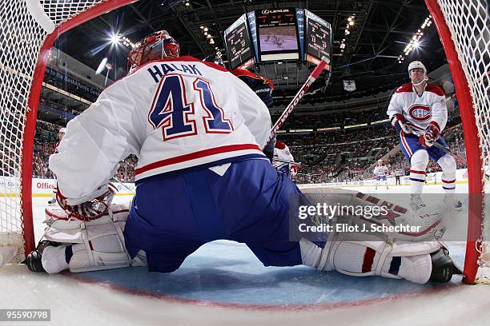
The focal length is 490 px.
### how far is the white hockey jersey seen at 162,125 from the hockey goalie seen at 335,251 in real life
79 cm

